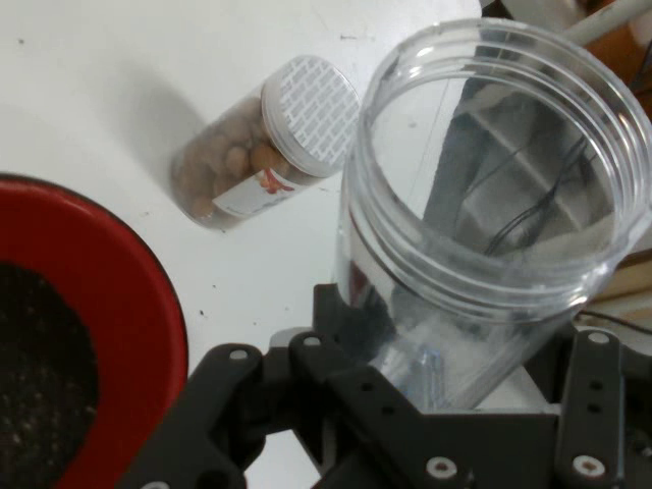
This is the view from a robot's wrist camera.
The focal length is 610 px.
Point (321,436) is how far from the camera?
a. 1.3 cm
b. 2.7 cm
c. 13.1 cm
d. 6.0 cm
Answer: c. 13.1 cm
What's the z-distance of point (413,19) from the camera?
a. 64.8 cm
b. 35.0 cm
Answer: a. 64.8 cm
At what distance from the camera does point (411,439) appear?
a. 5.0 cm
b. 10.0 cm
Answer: b. 10.0 cm
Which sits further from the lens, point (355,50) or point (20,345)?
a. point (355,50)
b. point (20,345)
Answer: a. point (355,50)
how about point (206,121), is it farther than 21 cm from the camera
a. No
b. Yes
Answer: b. Yes
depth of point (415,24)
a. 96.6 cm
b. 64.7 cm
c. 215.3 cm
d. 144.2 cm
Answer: b. 64.7 cm
